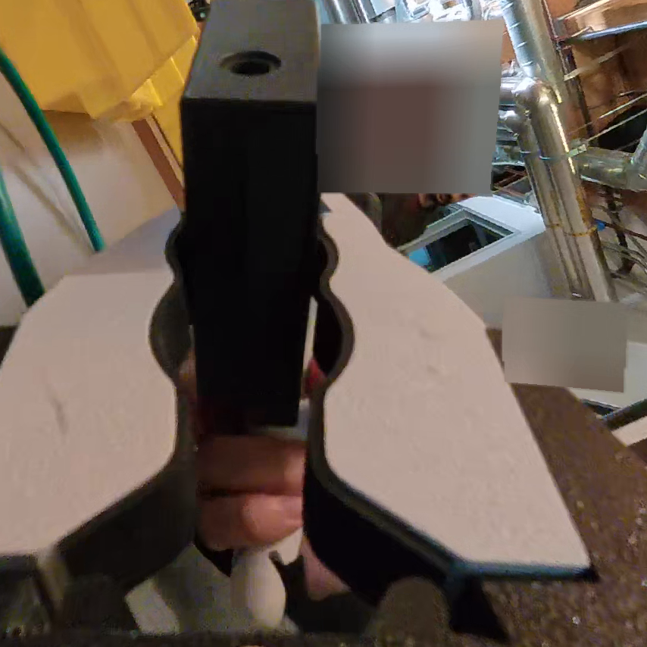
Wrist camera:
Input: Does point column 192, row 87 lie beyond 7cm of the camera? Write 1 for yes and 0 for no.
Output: 1
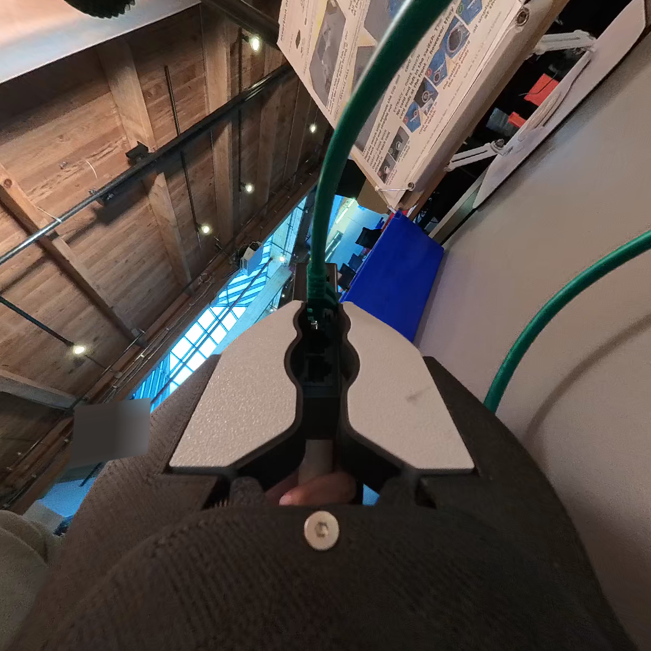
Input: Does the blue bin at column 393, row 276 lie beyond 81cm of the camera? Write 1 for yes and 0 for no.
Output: 0
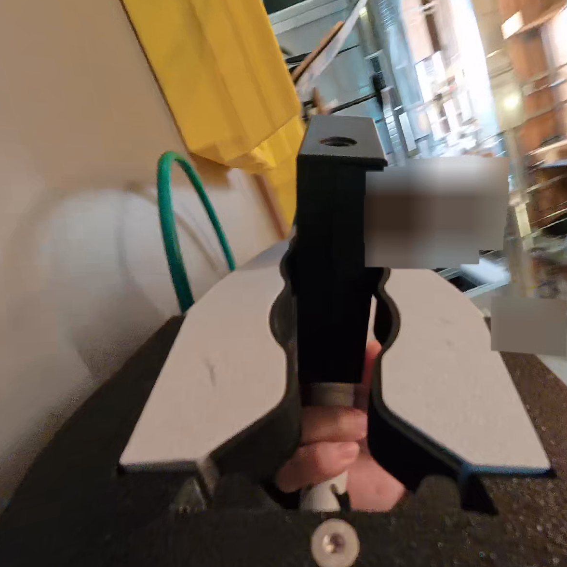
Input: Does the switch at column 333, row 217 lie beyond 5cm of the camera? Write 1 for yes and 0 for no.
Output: 1
